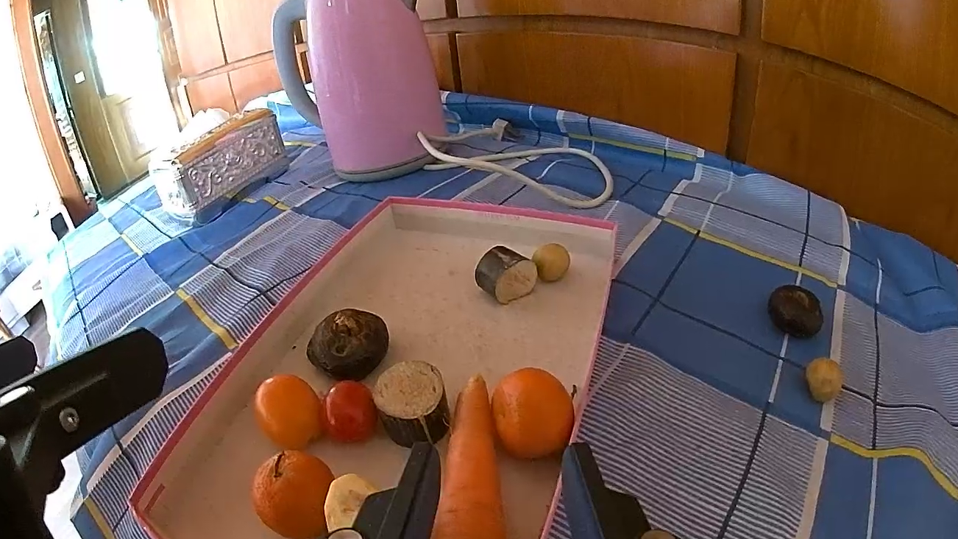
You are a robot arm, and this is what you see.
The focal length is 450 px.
To shift a zoomed-in viewing window from the dark round fruit at 795,311 over to the small red fruit at 350,411, would the window move right or left? -> Left.
If I stand where the camera is, which way do I move my hand to go from the dark round fruit at 795,311 to the carrot, left or right? -> Left.
If the camera faces along -z, as in OpenGL, which would have the larger z coordinate, the dark round fruit at 795,311 or the carrot? -> The carrot.
If y counts upward from the bottom of the image, does min(y of the dark round fruit at 795,311, y of the small red fruit at 350,411) equal the y of the dark round fruit at 795,311? -> No.
